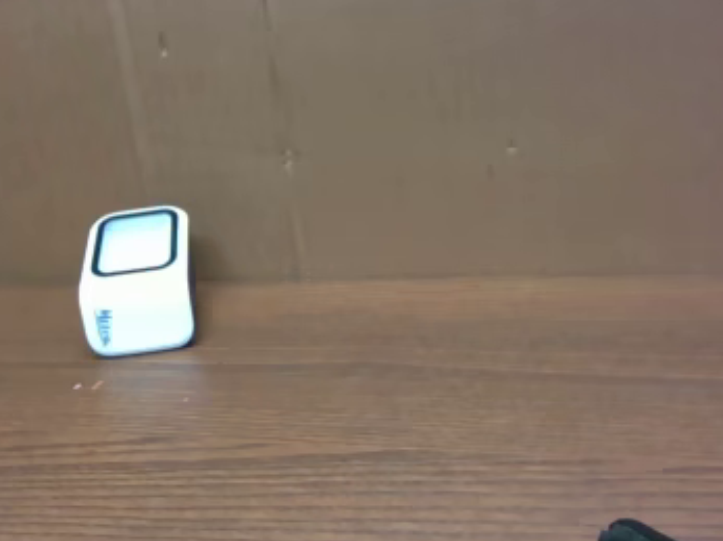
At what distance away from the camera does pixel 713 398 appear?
0.437m

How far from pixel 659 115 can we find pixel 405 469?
34.9 cm

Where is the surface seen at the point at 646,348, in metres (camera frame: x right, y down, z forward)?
(0.196, 0.055, 0.497)

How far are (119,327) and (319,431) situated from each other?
0.200 metres

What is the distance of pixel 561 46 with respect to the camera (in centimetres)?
54.5

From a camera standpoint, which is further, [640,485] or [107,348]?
[107,348]

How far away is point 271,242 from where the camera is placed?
2.115 ft

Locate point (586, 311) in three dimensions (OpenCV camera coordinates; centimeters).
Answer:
(17.3, 3.2, 55.3)

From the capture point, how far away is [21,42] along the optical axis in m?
0.606

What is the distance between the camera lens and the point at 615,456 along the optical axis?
391 mm

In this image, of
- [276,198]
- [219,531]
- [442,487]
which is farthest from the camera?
[276,198]

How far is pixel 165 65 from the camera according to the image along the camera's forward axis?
1.945 feet

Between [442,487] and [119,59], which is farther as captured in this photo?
[119,59]

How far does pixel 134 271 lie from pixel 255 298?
0.414ft

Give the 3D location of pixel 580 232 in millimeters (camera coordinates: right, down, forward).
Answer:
(181, -32, 600)

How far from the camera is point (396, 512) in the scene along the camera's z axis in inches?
14.06

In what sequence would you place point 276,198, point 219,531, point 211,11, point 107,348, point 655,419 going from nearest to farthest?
1. point 219,531
2. point 655,419
3. point 107,348
4. point 211,11
5. point 276,198

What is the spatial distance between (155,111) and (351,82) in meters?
0.184

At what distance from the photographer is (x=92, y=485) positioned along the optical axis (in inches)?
15.21

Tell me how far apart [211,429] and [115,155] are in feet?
1.075

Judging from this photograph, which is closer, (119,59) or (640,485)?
(640,485)

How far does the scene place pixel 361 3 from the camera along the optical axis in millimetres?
551

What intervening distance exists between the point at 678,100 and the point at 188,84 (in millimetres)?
396
